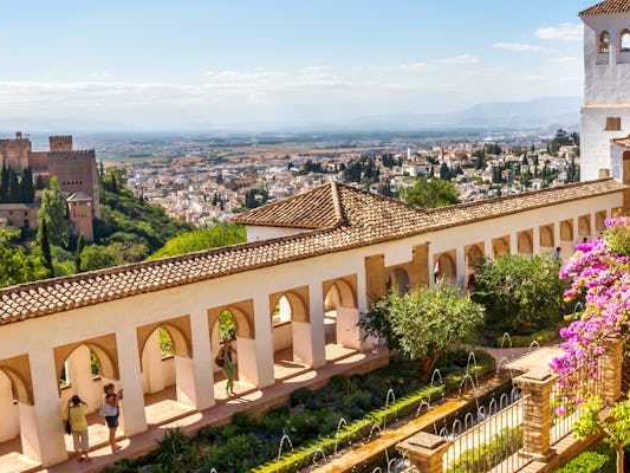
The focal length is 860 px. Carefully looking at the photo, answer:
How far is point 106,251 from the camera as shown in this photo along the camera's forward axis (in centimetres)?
7107

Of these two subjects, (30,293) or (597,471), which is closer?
(597,471)

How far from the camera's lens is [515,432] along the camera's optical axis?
10870mm

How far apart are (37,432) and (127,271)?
2.91 meters

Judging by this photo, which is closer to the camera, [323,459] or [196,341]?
[323,459]

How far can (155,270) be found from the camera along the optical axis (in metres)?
15.0

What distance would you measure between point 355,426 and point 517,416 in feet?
9.88

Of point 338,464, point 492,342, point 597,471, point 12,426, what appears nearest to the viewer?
point 597,471

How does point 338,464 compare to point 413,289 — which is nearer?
point 338,464

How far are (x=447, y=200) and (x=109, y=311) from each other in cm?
2941

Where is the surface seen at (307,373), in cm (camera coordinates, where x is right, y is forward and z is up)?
(-13, 1691, -267)

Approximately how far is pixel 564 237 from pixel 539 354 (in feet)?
27.4

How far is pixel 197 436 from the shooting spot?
14215mm

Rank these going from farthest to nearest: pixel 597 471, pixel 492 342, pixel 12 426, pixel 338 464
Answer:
1. pixel 492 342
2. pixel 12 426
3. pixel 338 464
4. pixel 597 471

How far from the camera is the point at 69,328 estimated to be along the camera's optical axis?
44.9 feet

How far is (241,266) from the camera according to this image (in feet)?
51.2

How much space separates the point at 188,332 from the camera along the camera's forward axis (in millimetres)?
15206

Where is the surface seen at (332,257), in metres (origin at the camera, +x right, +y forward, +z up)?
(0.37, 17.48, -0.42)

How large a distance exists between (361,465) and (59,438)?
468 cm

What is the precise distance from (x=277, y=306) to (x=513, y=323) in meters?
5.96

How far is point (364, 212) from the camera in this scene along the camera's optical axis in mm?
19382

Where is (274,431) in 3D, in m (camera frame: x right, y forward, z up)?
(-0.64, 14.04, -3.14)

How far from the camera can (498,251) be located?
22.3m
